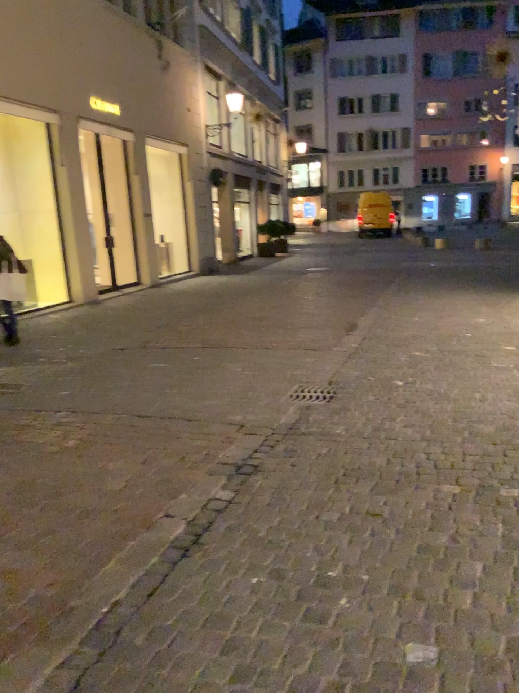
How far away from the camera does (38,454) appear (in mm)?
3559

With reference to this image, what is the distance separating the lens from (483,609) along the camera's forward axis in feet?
6.25

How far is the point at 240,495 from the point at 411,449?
1073 mm

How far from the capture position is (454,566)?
216 centimetres

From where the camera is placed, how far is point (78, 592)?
7.17ft

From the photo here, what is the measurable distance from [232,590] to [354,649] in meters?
0.53

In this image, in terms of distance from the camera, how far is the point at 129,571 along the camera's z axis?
231cm

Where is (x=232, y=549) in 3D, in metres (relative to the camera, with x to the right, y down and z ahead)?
(-0.11, 0.89, 2.41)

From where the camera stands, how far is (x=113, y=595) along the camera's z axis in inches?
85.0

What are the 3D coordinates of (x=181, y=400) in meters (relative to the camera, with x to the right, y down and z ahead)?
(-0.62, 0.49, 4.58)

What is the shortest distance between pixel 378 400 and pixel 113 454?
196 centimetres

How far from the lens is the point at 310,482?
3.01m

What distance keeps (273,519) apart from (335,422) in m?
1.37

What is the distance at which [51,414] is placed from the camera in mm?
4344

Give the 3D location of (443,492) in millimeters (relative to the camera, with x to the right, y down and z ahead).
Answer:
(893, 741, 2762)

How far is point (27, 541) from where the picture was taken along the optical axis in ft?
8.43

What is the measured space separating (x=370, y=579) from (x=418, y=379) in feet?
9.16
